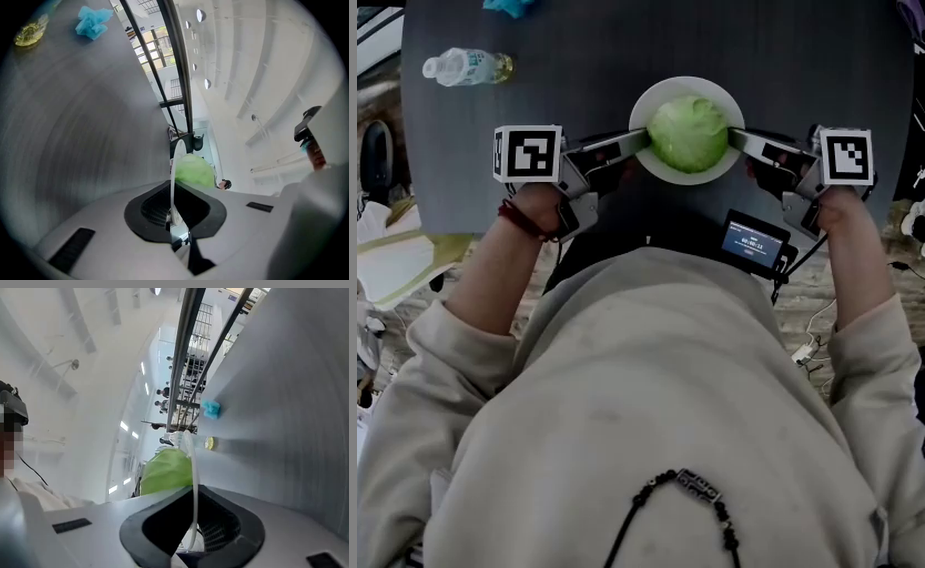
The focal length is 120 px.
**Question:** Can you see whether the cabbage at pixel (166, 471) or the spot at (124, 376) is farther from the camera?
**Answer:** the spot at (124, 376)

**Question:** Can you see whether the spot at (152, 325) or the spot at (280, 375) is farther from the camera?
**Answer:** the spot at (152, 325)

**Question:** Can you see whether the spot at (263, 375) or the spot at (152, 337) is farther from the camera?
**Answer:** the spot at (152, 337)

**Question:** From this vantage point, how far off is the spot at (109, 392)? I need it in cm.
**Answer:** 270 centimetres

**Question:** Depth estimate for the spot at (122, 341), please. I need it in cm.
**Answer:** 295 centimetres

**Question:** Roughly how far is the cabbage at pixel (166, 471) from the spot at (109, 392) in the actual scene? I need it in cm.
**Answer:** 317 centimetres

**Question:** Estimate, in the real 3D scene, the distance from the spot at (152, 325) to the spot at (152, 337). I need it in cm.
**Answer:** 59 centimetres

